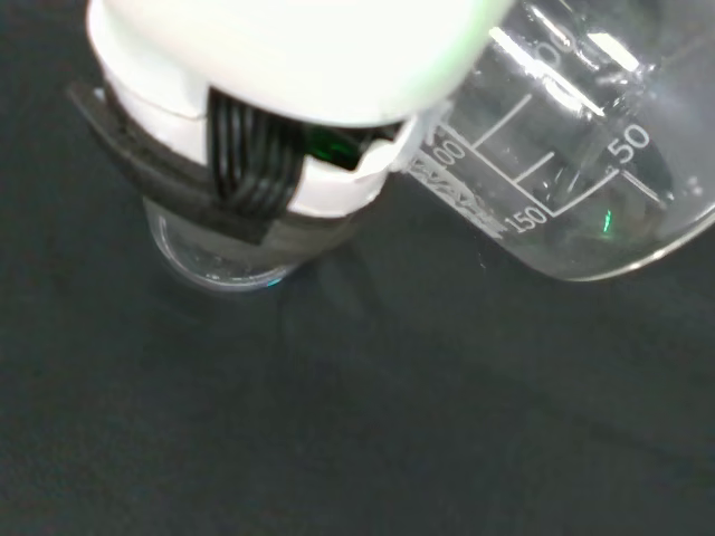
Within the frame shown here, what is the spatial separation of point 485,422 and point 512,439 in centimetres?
1.3

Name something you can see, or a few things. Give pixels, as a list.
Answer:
- standing beaker (213, 262)
- held beaker (581, 168)

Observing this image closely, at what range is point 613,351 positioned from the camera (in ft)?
0.978

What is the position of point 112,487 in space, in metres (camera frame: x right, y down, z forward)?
(-0.086, 0.075, 0.237)

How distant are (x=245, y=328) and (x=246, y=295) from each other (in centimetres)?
1.3

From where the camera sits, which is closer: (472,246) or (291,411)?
(291,411)

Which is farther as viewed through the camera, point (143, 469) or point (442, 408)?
point (442, 408)

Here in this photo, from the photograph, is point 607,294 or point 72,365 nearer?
point 72,365

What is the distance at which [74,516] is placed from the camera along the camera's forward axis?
23.2 centimetres

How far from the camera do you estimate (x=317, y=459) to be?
256 mm

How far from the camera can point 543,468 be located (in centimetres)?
27.6

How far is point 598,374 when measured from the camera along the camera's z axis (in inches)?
11.55

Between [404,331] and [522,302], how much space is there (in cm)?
5.5

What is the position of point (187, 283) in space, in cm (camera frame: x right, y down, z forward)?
(-6.6, 0.5, 26.1)

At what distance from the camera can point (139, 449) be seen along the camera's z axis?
24.3cm

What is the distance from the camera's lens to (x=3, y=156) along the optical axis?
25.6 cm

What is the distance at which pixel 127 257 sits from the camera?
0.848ft

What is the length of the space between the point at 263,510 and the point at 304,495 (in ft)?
0.052
